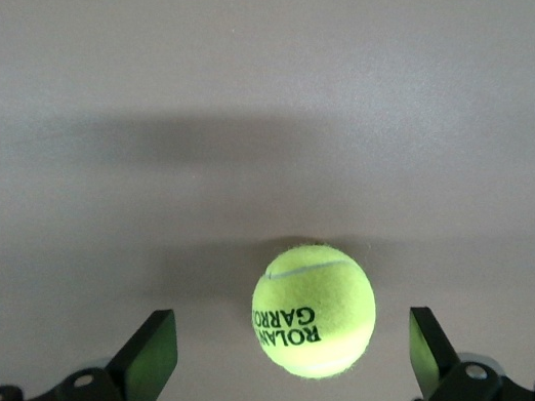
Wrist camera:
the yellow tennis ball camera depth (inches): 7.6
grip width for the yellow tennis ball (inches): 2.5
